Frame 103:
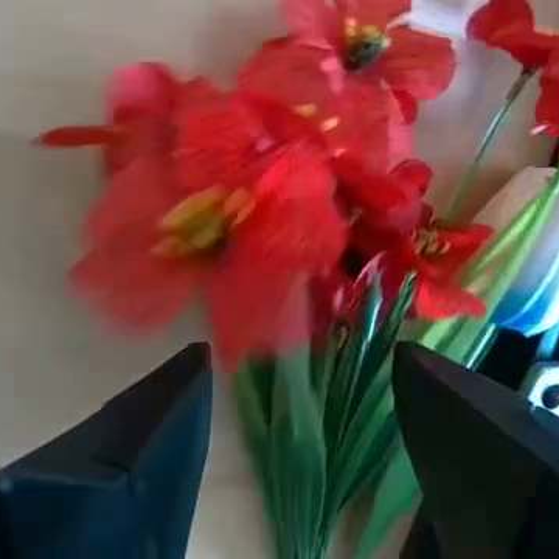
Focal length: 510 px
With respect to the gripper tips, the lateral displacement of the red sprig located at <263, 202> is 1.0 centimetres left.
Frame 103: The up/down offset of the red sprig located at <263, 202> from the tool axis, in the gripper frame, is 3.6 centimetres up.
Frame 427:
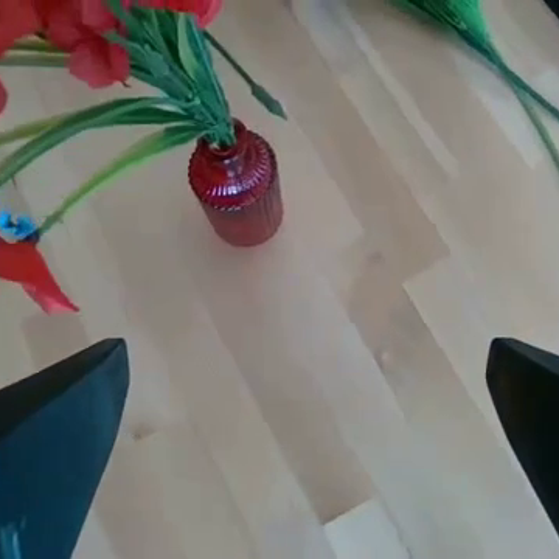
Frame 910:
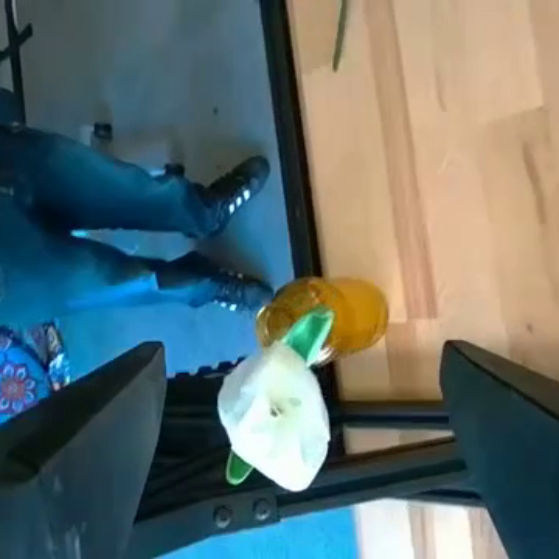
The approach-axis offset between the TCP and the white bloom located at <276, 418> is 2.7 centimetres.
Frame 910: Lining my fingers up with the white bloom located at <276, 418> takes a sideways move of 0.6 centimetres left.
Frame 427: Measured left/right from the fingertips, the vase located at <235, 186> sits 2.6 centimetres left.
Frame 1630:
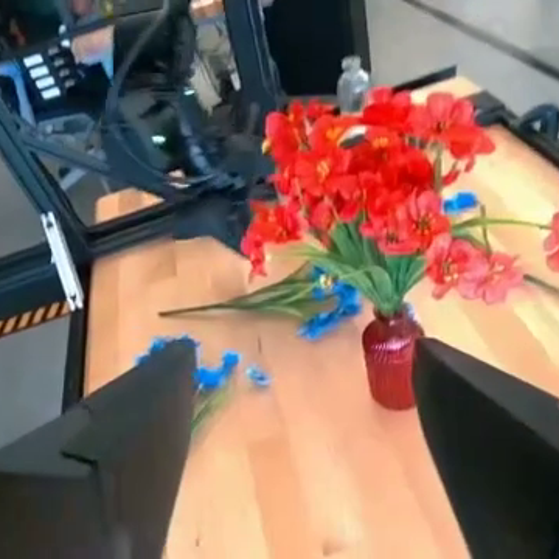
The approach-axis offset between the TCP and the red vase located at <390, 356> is 31.3 centimetres.
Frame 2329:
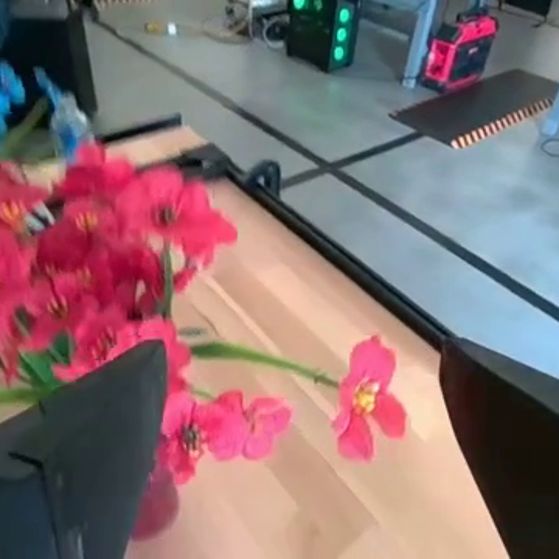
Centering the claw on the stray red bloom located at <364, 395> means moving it 2.0 centimetres right and 2.9 centimetres down.
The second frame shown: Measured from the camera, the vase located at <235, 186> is 30.5 centimetres away.
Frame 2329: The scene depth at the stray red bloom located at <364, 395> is 14.8 centimetres.
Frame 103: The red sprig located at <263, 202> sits 9.2 centimetres from the camera.
